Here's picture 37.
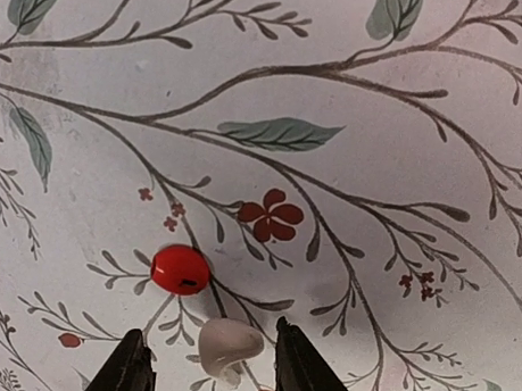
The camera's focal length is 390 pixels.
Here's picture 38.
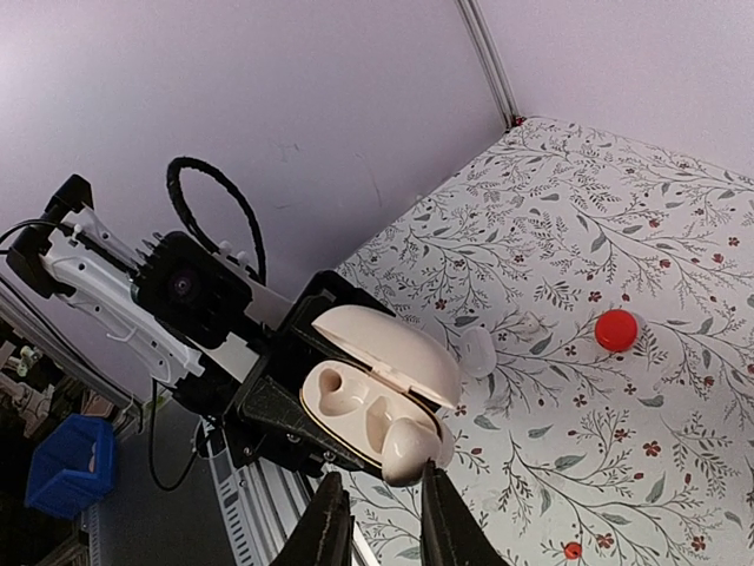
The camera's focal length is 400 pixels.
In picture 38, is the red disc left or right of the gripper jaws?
Right.

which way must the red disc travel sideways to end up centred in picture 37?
Right.

